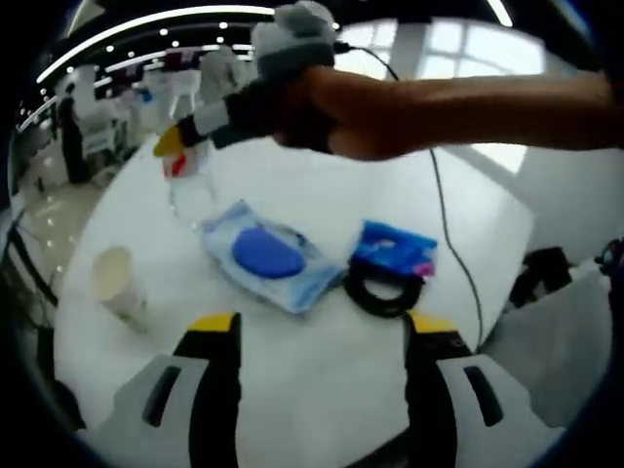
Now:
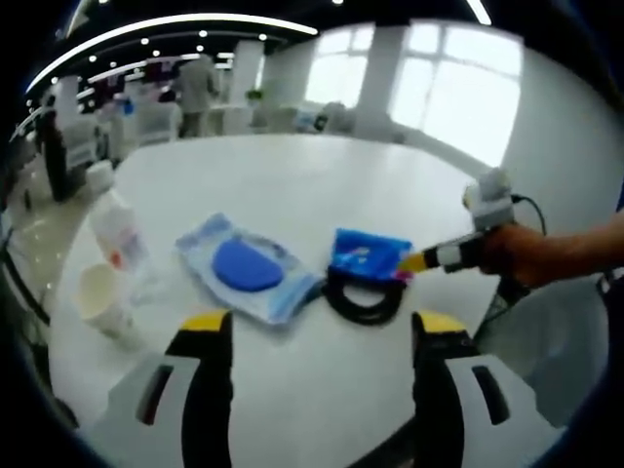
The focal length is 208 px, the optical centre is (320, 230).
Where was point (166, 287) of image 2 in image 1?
[184, 270]
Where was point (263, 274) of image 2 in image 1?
[285, 262]
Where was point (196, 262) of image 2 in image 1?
[215, 247]
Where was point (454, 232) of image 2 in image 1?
[475, 234]
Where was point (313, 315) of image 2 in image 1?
[333, 305]
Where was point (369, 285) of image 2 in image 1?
[389, 279]
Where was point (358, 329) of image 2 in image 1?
[377, 321]
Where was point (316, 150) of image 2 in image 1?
hidden
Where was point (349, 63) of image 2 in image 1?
[371, 59]
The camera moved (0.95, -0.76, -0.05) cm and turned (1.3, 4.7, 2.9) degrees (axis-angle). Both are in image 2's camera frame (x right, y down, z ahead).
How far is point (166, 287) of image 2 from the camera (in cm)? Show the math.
Same point in image 1: (184, 270)
Lens distortion: too large to triangulate
Depth by eye ≈ 21.2 cm
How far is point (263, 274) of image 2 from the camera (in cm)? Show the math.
Same point in image 1: (285, 262)
Lens distortion: small
With the camera's turn undone = (285, 262) rotated by (-1.3, -4.7, -2.9) degrees = (269, 270)
Shift in x = 269 - 263 = 6 px, too small to triangulate
Depth by eye ≈ 25.8 cm
